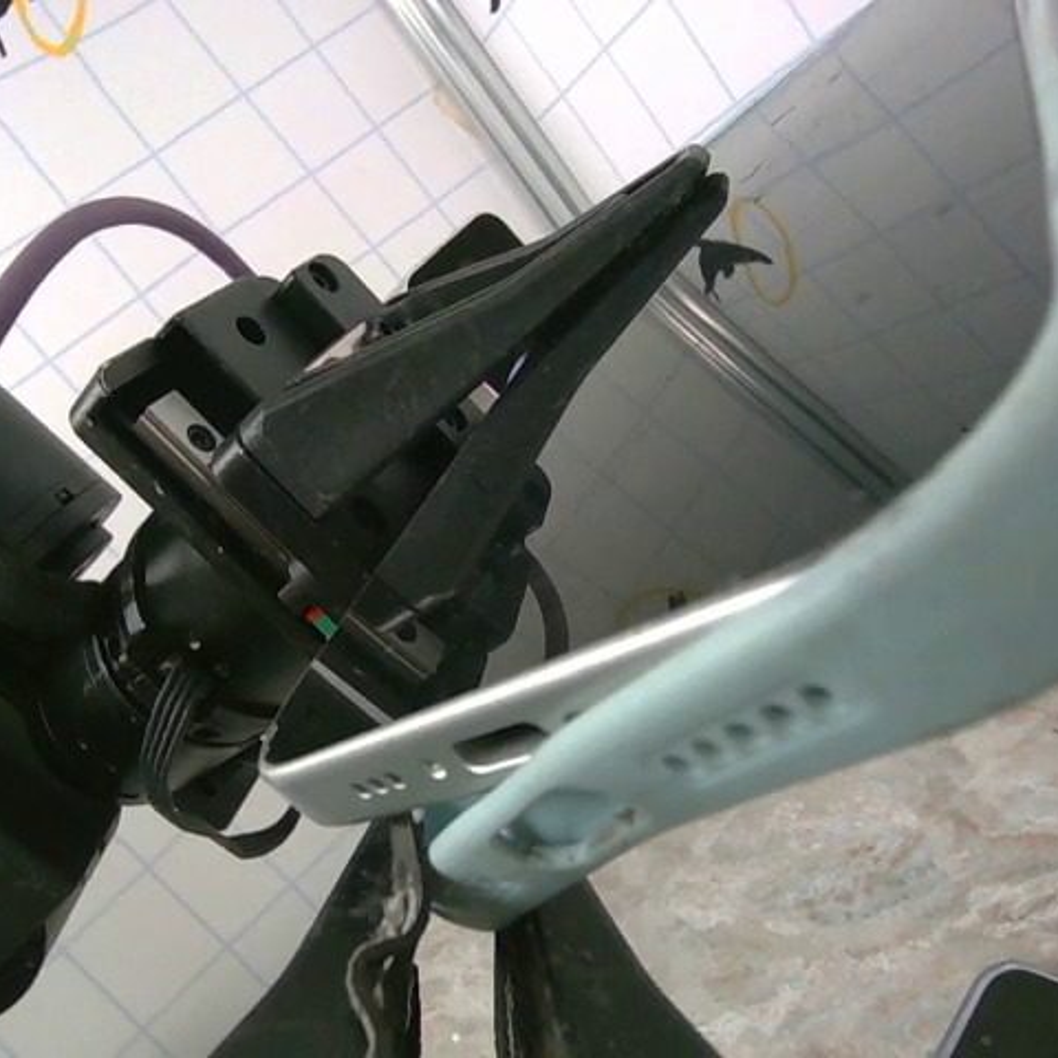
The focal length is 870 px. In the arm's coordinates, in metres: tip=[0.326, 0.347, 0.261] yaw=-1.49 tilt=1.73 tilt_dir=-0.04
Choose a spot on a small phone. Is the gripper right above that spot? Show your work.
Small phone: pixel (1021, 1012)
Spot straight below the gripper: below the picture
Gap right in the picture ≈ 0.043 m
Gap up in the picture ≈ 0.145 m
Picture right, in the arm's axes = (cos(yaw), sin(yaw)) = (cos(-1.49), sin(-1.49)) = (0.081, -0.997)
Picture up, in the arm's axes = (-sin(yaw), cos(yaw)) = (0.997, 0.081)
Move = gap right × picture right + gap up × picture up = 0.043 × (0.081, -0.997) + 0.145 × (0.997, 0.081) = (0.148, -0.031) m
New position = tip + move = (0.326, 0.347) + (0.148, -0.031) = (0.474, 0.316) m
Length of the move = √(0.148² + (-0.031)²) = 0.151 m
Lined up (within 0.02 m)? 0.151 ≥ 0.02, so no
